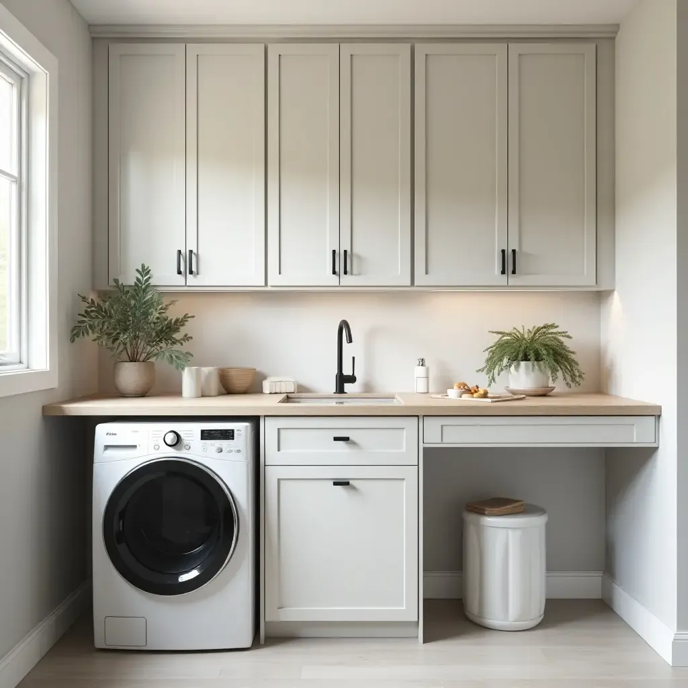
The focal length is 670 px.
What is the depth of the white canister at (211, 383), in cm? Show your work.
Opposite edges: (210, 366), (210, 396)
True span ~ 13.1 cm
Span in pixels = 396 - 366 = 30 px
Distance = focal length * true span / span in pixels = 670 * 13.1 / 30 = 292.6 cm
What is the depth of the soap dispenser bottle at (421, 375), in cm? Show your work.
Opposite edges: (421, 358), (422, 393)
True span ~ 16.5 cm
Span in pixels = sqrt((422 - 421)**2 + (393 - 358)**2) = 35 px
Distance = focal length * true span / span in pixels = 670 * 16.5 / 35 = 315.9 cm
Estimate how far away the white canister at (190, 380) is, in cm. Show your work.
Opposite edges: (191, 366), (191, 398)
True span ~ 13.8 cm
Span in pixels = 398 - 366 = 32 px
Distance = focal length * true span / span in pixels = 670 * 13.8 / 32 = 288.9 cm
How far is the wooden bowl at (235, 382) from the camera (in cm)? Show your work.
Opposite edges: (219, 379), (254, 379)
True span ~ 16.3 cm
Span in pixels = 254 - 219 = 35 px
Distance = focal length * true span / span in pixels = 670 * 16.3 / 35 = 312.0 cm
